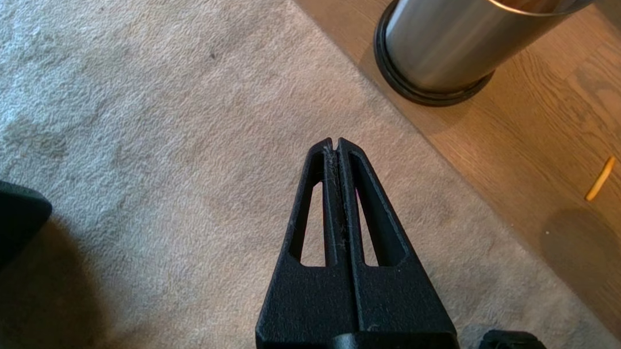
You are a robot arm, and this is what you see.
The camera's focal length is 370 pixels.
In this image, the depth of point (168, 144) is roughly 26 in.
When the rug at (106, 103) and point (445, 54) are compared by camera distance, the farther is the rug at (106, 103).
The camera's distance to point (66, 280) comes out to 25 in.
